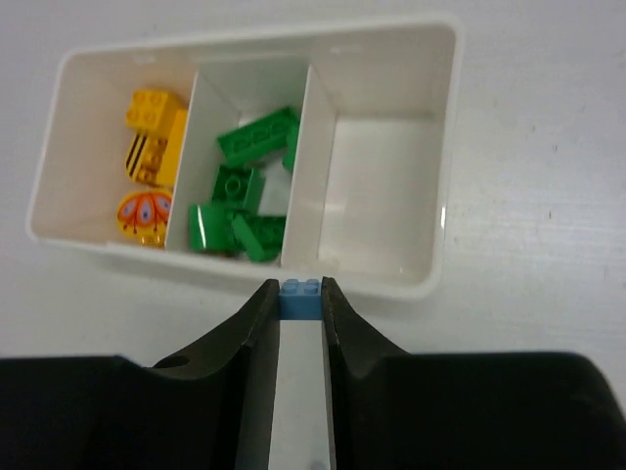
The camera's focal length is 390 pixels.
Suppose we store range-from-camera for the yellow brick seen at 151,115 and the block seen at 298,298. Which gets the maximum of the two ranges, the yellow brick seen at 151,115 or the block seen at 298,298?
A: the yellow brick B: the block
Answer:
A
With 12 o'clock as straight ahead, which is closer to the direction of the yellow brick seen at 151,115 for a viewer in front of the camera looking back at it: 9 o'clock or 3 o'clock?
A: 9 o'clock B: 3 o'clock
Answer:
B
If the arm drove the camera straight at either of the block seen at 298,298 or the yellow brick seen at 151,115 at the same speed, which would leave more time to stop before impact?
A: the yellow brick B: the block
Answer:
A
If this image were a map with north pointing up, which of the block seen at 298,298 or the yellow brick seen at 151,115 would lie further north?
A: the yellow brick B: the block
Answer:
A
If this photo were flipped upside down, would the yellow brick seen at 151,115 appear above the block seen at 298,298?
A: no B: yes
Answer:
A
Which way would a fan aimed from the yellow brick seen at 151,115 at the block seen at 298,298 push the air, left or right as seen by the camera?
A: left B: right
Answer:
B
